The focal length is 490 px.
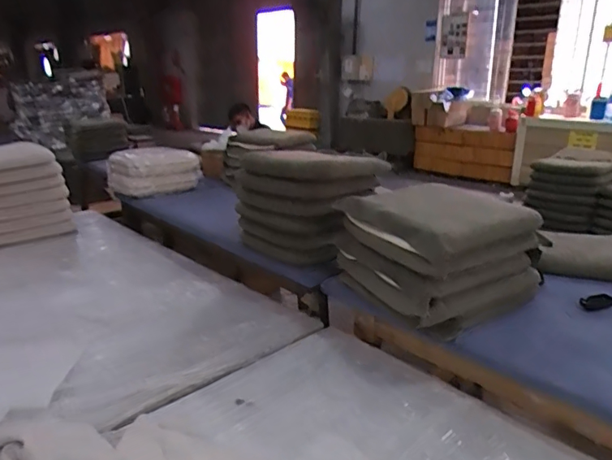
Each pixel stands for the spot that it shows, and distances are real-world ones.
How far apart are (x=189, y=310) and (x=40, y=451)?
801 millimetres

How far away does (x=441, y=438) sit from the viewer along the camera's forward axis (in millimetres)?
1126

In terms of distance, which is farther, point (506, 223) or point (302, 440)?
point (506, 223)

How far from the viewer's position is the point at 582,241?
1.874 meters

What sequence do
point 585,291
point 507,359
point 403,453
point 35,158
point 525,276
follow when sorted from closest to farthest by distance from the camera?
point 403,453 → point 507,359 → point 525,276 → point 585,291 → point 35,158

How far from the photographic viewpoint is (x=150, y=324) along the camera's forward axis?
1638mm

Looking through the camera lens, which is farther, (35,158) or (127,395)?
(35,158)

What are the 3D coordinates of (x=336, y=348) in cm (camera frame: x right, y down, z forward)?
(9.2, 35.5, 146.9)

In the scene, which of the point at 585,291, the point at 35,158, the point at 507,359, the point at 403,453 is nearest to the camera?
the point at 403,453

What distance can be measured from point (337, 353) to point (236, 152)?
170.3cm

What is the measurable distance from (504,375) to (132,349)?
1.082 meters

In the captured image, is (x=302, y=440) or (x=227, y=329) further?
(x=227, y=329)

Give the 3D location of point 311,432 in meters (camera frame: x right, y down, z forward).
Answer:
(0.012, 0.473, 1.140)

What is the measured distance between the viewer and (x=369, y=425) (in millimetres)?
1177

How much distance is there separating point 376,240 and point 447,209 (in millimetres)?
226

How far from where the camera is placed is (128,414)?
1.212 meters

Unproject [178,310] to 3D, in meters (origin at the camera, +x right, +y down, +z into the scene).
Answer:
(-0.447, 0.280, 1.709)

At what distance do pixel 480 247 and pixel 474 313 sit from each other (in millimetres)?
203

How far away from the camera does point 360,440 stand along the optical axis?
112.9 centimetres

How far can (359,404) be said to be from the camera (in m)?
1.243

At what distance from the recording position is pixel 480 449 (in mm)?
1091

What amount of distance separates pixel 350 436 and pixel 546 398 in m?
0.496

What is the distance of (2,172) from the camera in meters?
2.297
